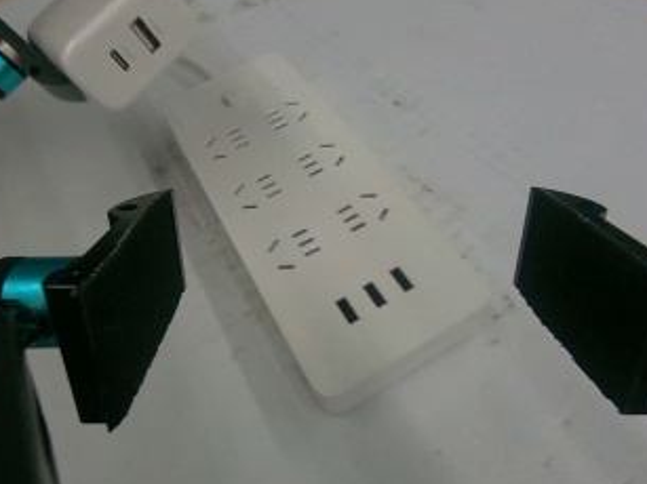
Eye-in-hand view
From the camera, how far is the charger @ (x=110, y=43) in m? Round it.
0.16 m
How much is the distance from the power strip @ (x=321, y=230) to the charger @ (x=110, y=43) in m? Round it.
0.12 m
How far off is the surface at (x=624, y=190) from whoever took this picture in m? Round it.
0.25 m
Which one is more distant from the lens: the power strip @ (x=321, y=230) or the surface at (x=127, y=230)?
the power strip @ (x=321, y=230)
